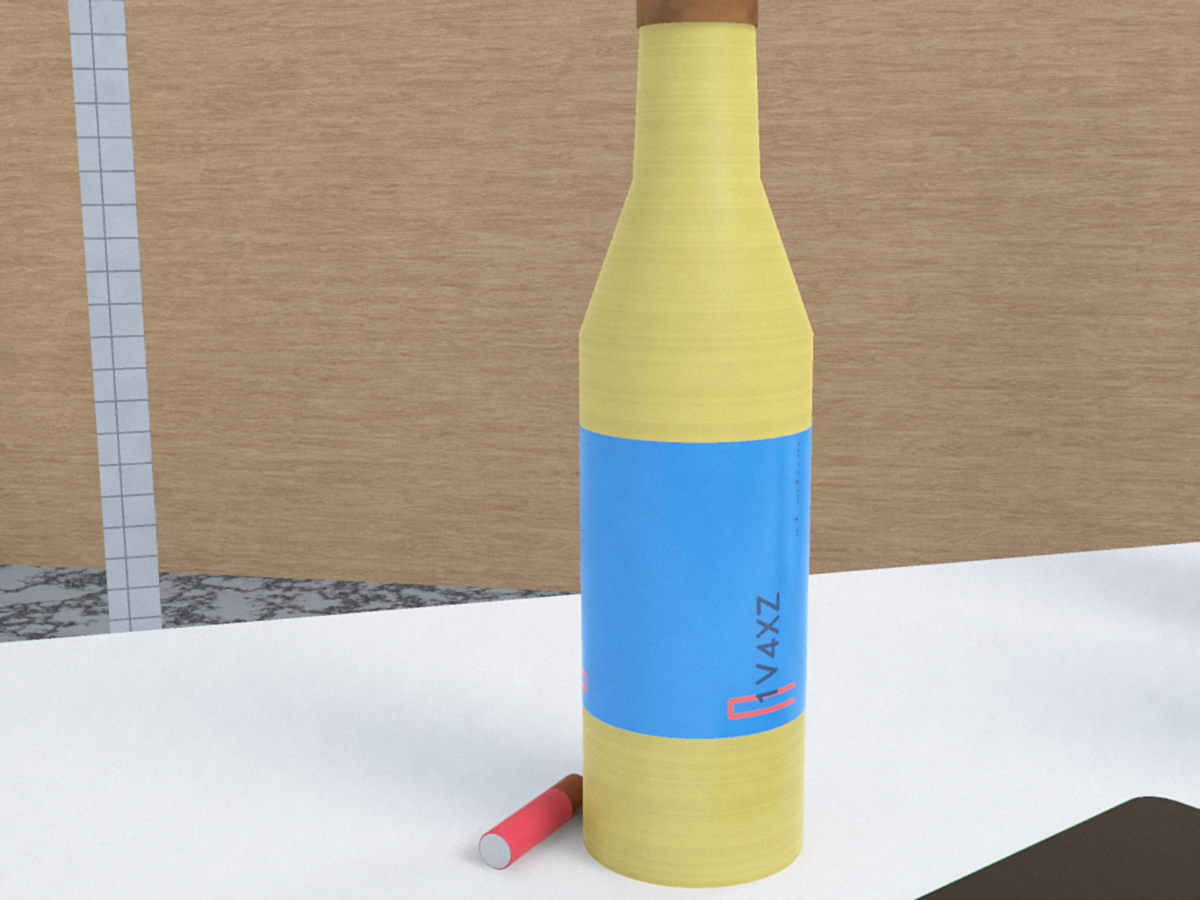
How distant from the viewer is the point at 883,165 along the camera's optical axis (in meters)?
3.194

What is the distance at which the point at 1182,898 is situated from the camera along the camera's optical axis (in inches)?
14.19

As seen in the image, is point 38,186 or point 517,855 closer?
point 517,855

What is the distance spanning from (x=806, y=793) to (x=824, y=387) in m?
2.901

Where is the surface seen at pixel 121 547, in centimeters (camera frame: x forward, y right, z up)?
(245.9, -77.7, -15.8)

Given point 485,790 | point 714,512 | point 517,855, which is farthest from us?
point 485,790

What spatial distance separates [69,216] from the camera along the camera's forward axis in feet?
11.714

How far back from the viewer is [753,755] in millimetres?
381

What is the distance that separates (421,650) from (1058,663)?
0.237 m

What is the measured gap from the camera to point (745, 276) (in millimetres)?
364

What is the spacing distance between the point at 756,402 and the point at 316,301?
321.8cm

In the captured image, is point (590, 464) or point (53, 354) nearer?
point (590, 464)

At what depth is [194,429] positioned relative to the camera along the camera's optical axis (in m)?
3.607

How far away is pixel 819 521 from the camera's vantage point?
3357 mm

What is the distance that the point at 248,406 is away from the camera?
3.570 m

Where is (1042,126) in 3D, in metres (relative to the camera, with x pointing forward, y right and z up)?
(3.119, 0.911, 0.666)

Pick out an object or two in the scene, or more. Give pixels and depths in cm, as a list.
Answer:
- bottle [695,483]: 36.5 cm

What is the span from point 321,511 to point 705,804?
10.745 feet
